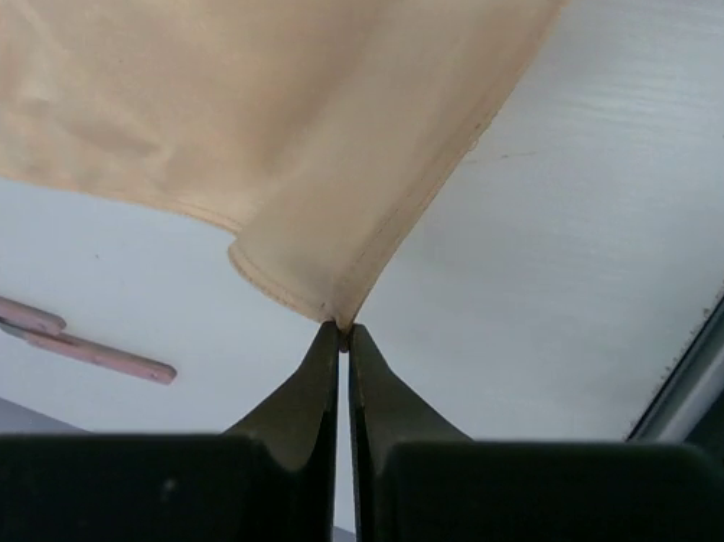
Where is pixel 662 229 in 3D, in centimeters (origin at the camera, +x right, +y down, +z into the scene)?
(10.3, -1.4, 19.3)

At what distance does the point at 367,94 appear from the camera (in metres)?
0.192

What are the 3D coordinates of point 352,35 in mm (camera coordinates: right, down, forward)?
(-3, -77, 184)

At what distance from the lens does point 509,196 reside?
0.204 meters

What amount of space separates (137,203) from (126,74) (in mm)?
69

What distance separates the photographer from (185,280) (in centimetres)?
30.0

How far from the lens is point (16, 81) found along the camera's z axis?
0.247 m

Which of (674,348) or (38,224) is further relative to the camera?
(38,224)

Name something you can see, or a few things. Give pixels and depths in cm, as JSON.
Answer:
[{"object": "napkin", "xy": [253, 59], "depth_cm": 20.2}]

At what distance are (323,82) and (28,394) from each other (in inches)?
16.64

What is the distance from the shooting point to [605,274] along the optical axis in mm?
213

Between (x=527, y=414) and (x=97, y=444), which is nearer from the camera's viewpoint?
(x=97, y=444)

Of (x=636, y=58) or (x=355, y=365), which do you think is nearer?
(x=355, y=365)

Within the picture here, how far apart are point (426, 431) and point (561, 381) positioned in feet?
0.637

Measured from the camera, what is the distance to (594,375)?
0.813 ft

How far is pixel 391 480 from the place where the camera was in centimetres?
3.7

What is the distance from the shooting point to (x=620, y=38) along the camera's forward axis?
160 mm

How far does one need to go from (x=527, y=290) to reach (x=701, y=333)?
0.066 m
